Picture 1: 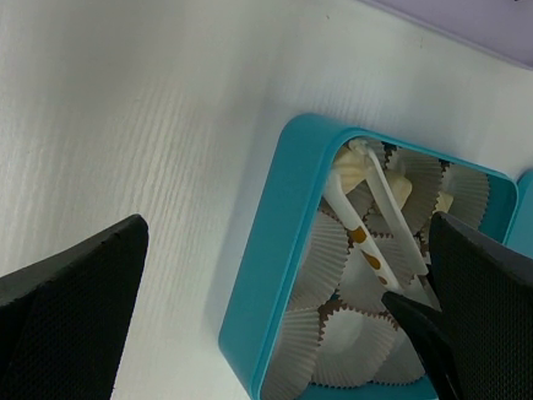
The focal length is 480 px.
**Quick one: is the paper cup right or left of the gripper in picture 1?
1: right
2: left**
1: right

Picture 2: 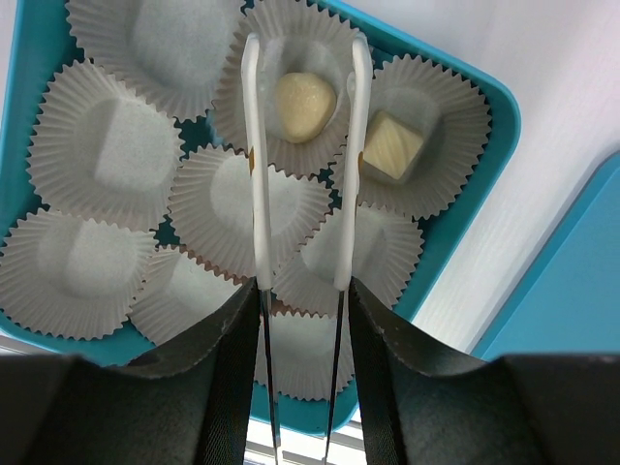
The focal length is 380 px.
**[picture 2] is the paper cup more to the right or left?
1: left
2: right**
1: left

